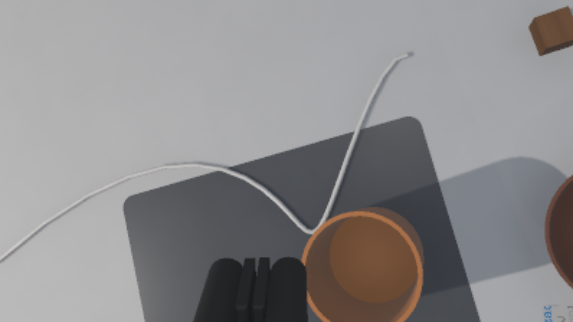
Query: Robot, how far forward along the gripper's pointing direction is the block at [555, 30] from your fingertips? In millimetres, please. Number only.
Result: 314
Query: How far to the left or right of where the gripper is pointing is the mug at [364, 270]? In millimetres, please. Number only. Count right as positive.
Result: 63
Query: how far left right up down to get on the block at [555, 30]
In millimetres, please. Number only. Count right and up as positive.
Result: [209, 37]
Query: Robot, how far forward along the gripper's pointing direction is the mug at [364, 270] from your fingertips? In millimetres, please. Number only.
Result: 299
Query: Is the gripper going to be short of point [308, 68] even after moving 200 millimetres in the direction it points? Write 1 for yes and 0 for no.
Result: 1
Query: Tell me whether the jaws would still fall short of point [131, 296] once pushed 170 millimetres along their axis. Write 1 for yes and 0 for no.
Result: 1
